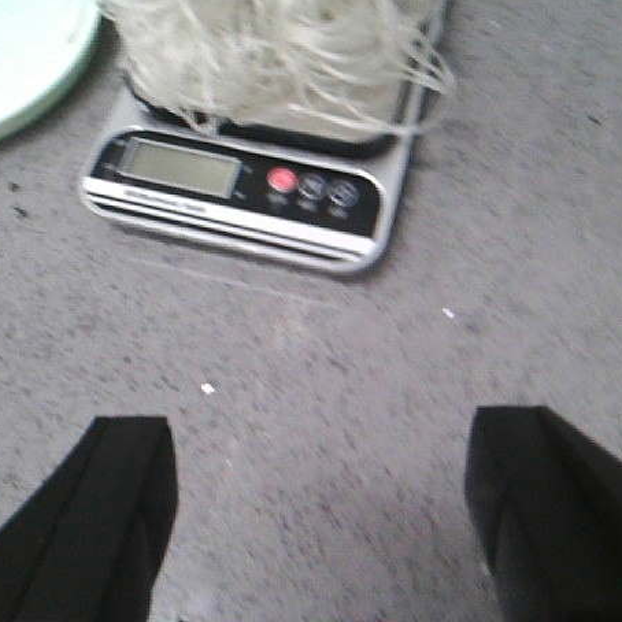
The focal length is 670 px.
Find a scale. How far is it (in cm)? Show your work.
Pixel: (299, 191)
Edge pixels: (93, 154), (396, 208)
Span in pixels = sqrt((396 - 93)^2 + (208 - 154)^2) = 308 px
True span ≈ 14.9 cm
Distance from the camera = focal length * true span / span in pixels = 670 * 14.9 / 308 = 32.4 cm
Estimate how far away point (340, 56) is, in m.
0.32
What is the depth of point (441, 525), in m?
0.27
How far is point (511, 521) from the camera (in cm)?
8.8
